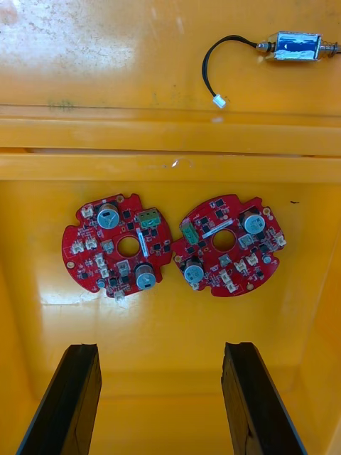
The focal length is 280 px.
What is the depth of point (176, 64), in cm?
19.2
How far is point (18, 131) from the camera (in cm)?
14.4
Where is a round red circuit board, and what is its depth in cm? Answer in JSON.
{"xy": [256, 232], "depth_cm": 21.7}
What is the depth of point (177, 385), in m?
0.319
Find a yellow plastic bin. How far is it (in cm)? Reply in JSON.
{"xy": [62, 130], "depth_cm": 14.4}
